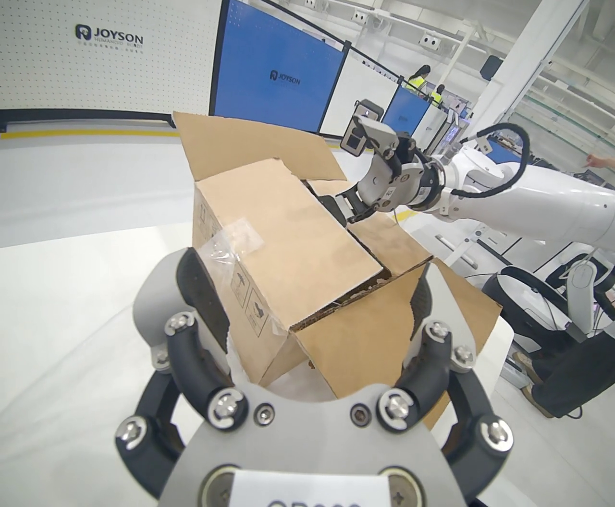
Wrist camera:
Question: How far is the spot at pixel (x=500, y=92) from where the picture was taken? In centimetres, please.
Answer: 518.6 cm

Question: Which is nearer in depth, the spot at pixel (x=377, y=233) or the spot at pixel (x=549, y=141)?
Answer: The spot at pixel (x=377, y=233)

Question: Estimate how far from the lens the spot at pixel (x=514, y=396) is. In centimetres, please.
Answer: 124.9 cm

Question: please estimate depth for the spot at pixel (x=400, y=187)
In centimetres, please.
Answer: 26.1 cm

